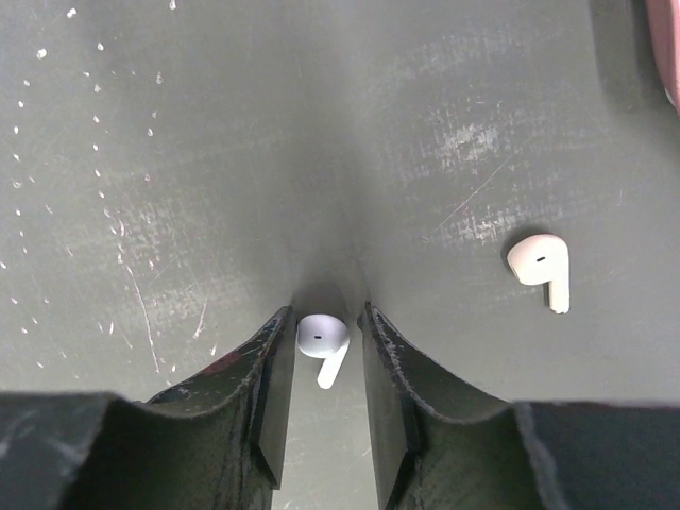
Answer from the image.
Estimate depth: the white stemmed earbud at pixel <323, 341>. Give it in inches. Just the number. 5.8
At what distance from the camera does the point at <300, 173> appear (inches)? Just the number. 5.3
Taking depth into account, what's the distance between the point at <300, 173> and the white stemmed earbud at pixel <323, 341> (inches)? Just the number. 2.3
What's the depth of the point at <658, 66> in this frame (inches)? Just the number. 4.5
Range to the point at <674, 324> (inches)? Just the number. 5.8
